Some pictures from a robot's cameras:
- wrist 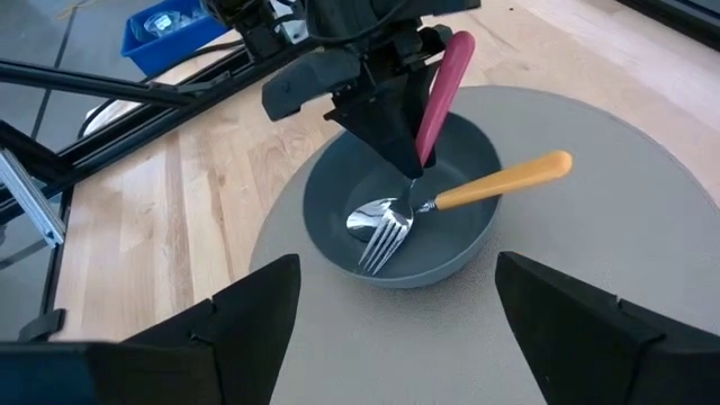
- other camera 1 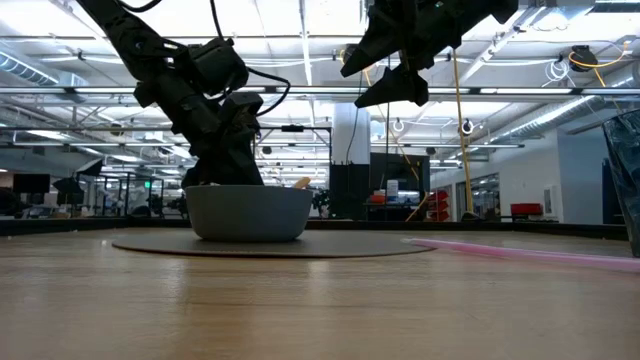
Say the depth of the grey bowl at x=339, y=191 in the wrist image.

13.4 in

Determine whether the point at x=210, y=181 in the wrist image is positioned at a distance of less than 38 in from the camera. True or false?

True

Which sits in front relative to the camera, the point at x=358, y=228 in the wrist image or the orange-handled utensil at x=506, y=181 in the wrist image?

The orange-handled utensil at x=506, y=181 in the wrist image

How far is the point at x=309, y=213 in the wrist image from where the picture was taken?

12.1 in

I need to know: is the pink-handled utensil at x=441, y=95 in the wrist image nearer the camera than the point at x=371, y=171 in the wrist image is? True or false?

True

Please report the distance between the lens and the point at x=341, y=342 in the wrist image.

11.6 in

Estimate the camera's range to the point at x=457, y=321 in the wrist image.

10.8 in

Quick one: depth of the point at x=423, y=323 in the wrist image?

11.1 in

